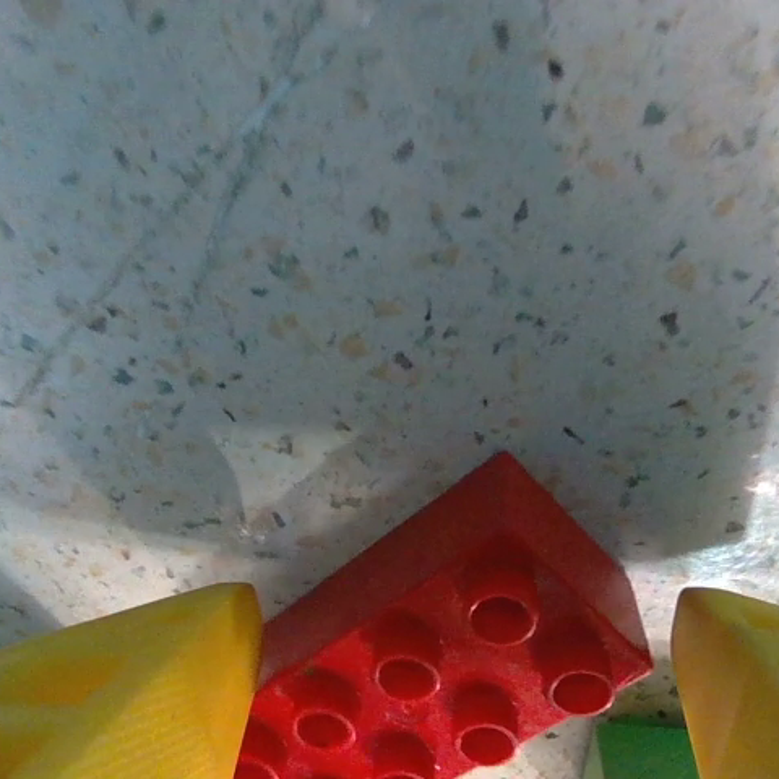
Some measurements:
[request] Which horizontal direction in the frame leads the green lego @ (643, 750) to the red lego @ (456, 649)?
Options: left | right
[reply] left
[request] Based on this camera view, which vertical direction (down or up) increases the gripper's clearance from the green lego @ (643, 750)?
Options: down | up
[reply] up
